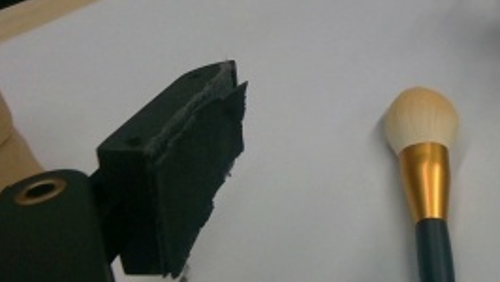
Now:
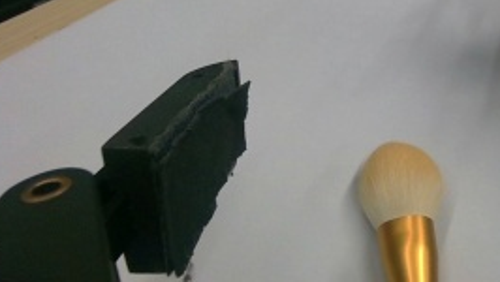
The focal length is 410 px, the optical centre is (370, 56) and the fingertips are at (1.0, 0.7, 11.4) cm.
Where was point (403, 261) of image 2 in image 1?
[421, 174]
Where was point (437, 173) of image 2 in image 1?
[454, 114]
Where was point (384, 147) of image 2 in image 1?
[408, 90]
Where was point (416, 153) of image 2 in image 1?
[437, 95]
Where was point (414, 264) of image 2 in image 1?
[430, 177]
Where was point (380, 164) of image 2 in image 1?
[405, 101]
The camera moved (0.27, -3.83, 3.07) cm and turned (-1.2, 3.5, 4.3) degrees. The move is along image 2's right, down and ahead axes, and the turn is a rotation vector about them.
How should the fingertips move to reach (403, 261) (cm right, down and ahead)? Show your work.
Match in image 1: (421, 174)
Lens distortion: small
With the camera's turn undone = (421, 174) rotated by (1.2, -3.5, -4.3) degrees = (404, 161)
Shift in y = 161 - 261 = -100 px
Pixels from centre = 161 - 56 = 105 px
Depth = (focal length * move down - pixels from centre * move ahead) / shift = (410 * (-3.83) - 105 * 3.07) / (-100) = (-1570.3 - 322.35) / (-100) = -1892.65 / (-100) = 18.9 cm
Right of the camera = (x - centre x) * depth / focal length = (403 - 370) * 18.9 / 410 = 1.5 cm
Down from the camera = (y - centre y) * depth / focal length = (261 - 56) * 18.9 / 410 = 9.4 cm
From the fingertips = (right, down, depth) - fingertips = (1.5, 9.4, 18.9) - (1.0, 0.7, 11.4) = (0.5, 8.7, 7.5) cm
Between the fingers? no
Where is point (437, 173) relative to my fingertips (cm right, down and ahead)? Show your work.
Match in image 1: (454, 114)
Lens distortion: small
With the camera's turn undone = (454, 114) rotated by (1.2, -3.5, -4.3) degrees = (432, 99)
Shift in y = 99 - 173 = -74 px
Pixels from centre = 99 - 56 = 43 px
Depth = (focal length * move down - pixels from centre * move ahead) / shift = (410 * (-3.83) - 43 * 3.07) / (-74) = (-1570.3 - 132.01) / (-74) = -1702.31 / (-74) = 23.0 cm
Right of the camera = (x - centre x) * depth / focal length = (437 - 370) * 23.0 / 410 = 3.8 cm
Down from the camera = (y - centre y) * depth / focal length = (173 - 56) * 23.0 / 410 = 6.6 cm
From the fingertips = (right, down, depth) - fingertips = (3.8, 6.6, 23.0) - (1.0, 0.7, 11.4) = (2.8, 5.9, 11.6) cm
Between the fingers? no
